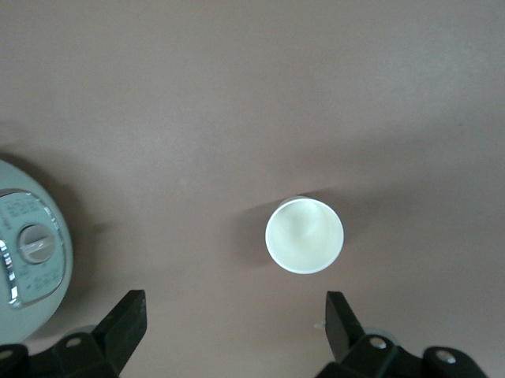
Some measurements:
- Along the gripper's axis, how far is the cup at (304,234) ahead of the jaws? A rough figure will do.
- That'd be 22 cm.
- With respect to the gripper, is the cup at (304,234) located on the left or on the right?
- Right, judging by the image.
